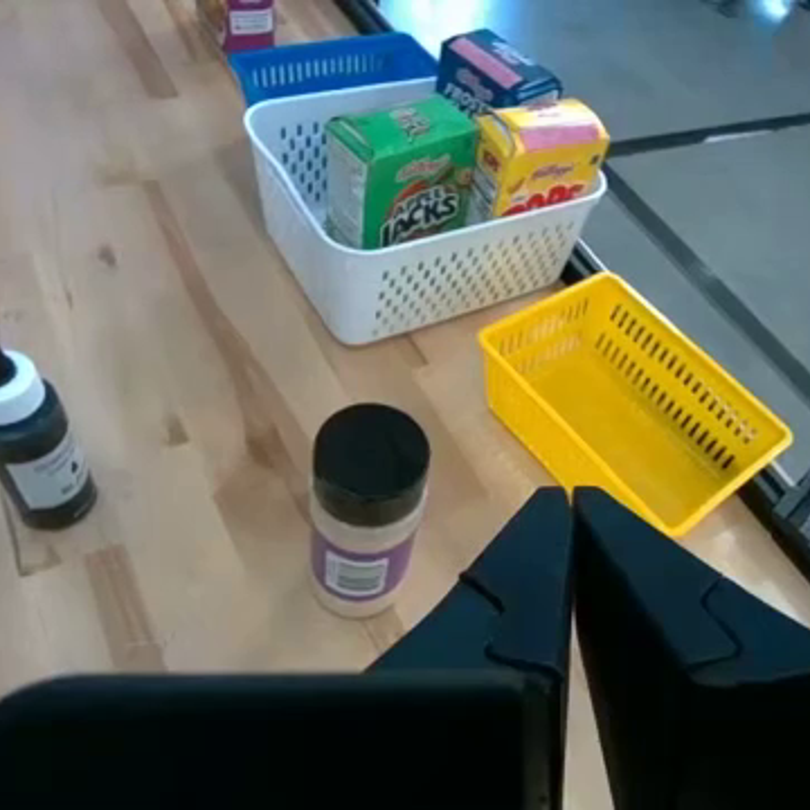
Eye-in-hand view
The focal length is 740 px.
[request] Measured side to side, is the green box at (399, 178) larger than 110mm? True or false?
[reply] False.
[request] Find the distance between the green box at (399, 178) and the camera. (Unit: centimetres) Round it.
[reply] 39
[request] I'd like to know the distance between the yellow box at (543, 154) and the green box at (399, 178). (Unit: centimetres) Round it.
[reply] 9
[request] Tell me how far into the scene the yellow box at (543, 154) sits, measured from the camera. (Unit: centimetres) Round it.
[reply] 42
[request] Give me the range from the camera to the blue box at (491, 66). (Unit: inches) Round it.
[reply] 17
